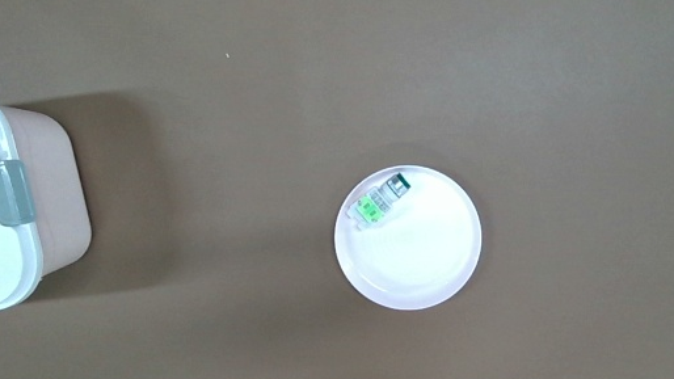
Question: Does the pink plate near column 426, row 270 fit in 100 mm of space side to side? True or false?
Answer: False.

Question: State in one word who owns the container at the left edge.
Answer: Unknown

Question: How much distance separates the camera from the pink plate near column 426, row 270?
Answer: About 658 mm from the camera.

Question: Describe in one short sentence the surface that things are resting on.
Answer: Things are resting on a plain, flat brown surface.

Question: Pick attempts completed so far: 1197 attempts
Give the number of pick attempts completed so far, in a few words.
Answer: 1197 attempts

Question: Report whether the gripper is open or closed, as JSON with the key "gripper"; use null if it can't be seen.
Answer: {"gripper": null}

